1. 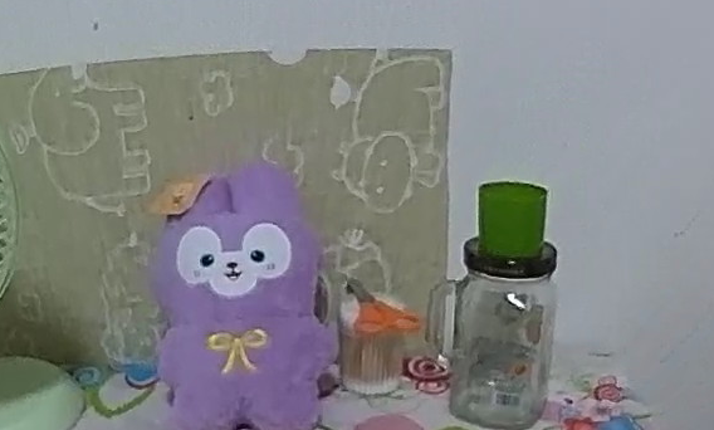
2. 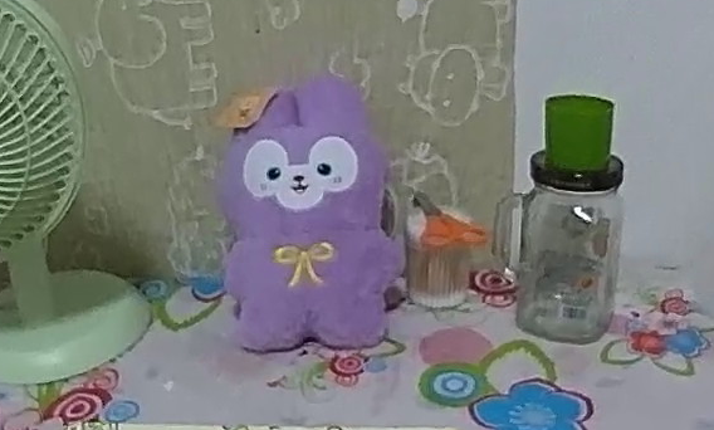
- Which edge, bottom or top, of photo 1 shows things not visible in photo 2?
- Top
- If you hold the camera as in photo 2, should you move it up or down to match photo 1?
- Up
